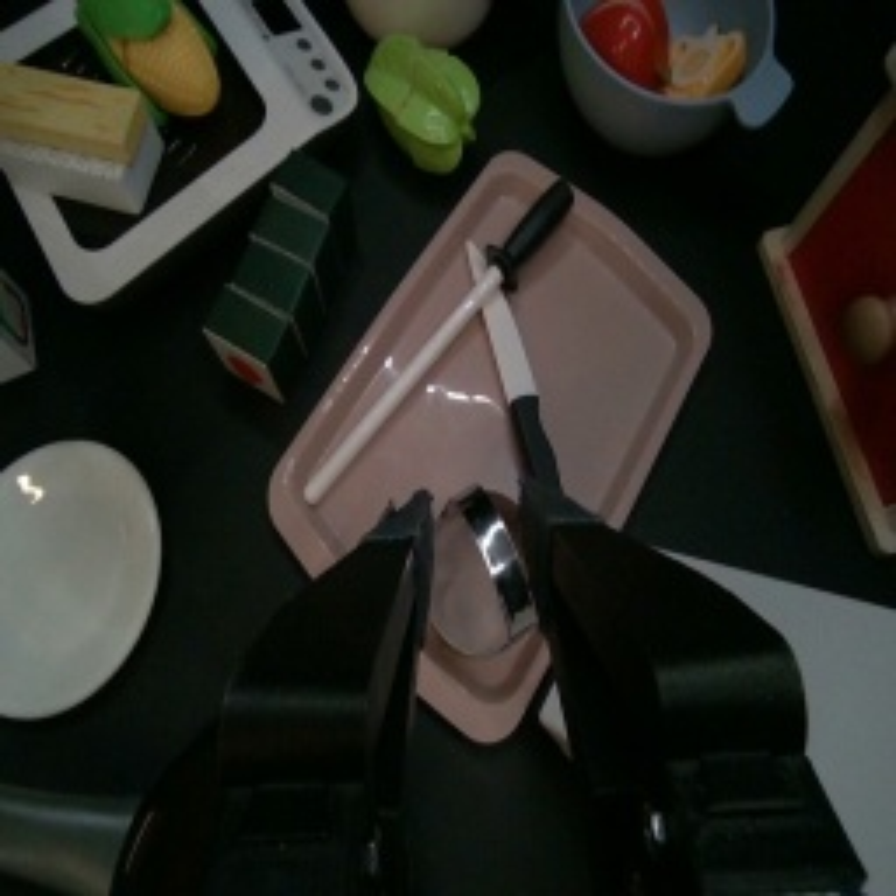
Find a white plate and give the pixel.
(71, 526)
Point to a white utensil.
(414, 379)
